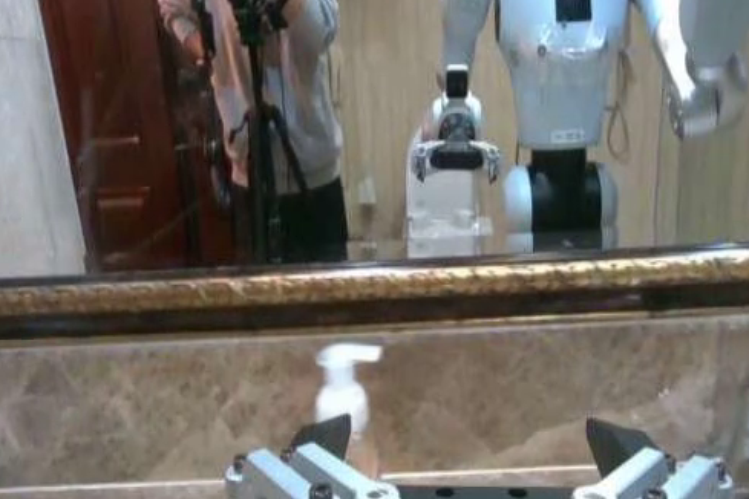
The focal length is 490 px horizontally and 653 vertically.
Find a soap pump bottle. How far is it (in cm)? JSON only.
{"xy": [340, 397], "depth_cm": 31.9}
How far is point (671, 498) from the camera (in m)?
0.108
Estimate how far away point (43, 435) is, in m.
0.422
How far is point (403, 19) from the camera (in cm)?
218.7
